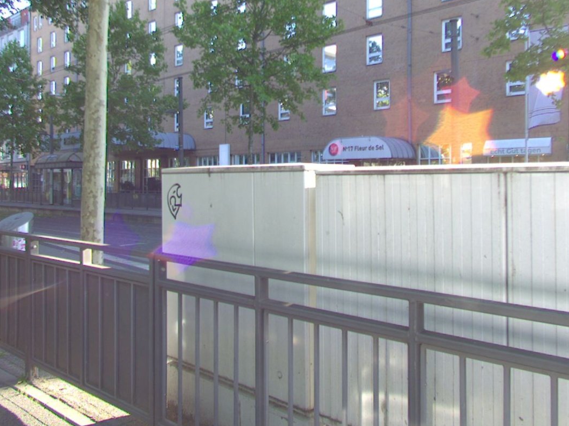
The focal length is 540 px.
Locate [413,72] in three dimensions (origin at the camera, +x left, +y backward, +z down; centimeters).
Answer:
(-739, -3080, -783)

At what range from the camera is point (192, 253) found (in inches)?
486

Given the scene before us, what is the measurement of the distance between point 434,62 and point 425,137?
4.06 metres

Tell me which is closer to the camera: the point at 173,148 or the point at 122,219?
the point at 122,219

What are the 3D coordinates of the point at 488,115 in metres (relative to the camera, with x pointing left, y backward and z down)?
(-10.56, -28.25, -4.96)

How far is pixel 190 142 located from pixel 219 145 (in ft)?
10.5

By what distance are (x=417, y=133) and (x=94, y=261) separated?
2425cm

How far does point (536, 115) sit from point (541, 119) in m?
0.30

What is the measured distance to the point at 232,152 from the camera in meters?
40.7

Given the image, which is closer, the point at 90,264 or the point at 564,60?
the point at 90,264

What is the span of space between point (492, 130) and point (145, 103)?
18.4 meters

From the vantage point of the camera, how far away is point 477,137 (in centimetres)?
2864

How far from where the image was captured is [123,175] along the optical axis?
50945 mm

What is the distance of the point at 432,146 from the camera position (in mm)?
30494

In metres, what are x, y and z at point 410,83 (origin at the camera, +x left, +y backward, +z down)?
(-7.25, -30.95, -7.26)

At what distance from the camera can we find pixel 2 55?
36.6m

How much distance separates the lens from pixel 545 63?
14.0 meters

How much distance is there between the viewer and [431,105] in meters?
30.2

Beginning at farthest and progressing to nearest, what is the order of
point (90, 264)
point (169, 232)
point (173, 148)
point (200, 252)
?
point (173, 148), point (169, 232), point (200, 252), point (90, 264)

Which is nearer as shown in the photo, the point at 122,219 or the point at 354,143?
the point at 122,219

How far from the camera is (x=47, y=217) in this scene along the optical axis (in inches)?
1072

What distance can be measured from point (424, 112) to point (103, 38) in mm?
28308

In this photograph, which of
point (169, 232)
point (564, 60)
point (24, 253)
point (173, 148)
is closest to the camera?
point (24, 253)
